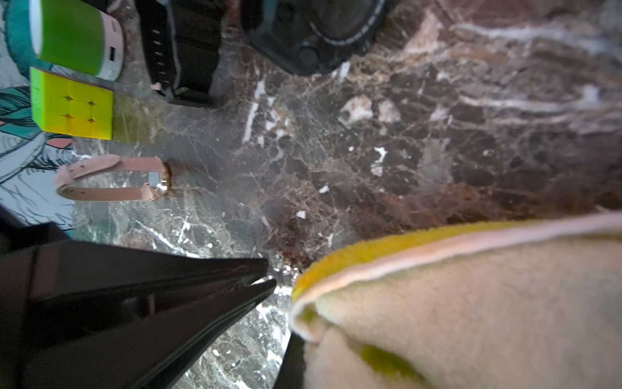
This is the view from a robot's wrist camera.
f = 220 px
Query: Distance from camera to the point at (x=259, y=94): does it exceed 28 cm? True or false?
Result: False.
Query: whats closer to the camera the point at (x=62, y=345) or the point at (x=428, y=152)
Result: The point at (x=62, y=345).
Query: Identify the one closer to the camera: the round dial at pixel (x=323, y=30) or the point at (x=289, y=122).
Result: The round dial at pixel (x=323, y=30).
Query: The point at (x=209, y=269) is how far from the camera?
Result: 9.4 cm.
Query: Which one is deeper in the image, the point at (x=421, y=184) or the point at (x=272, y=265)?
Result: The point at (x=272, y=265).
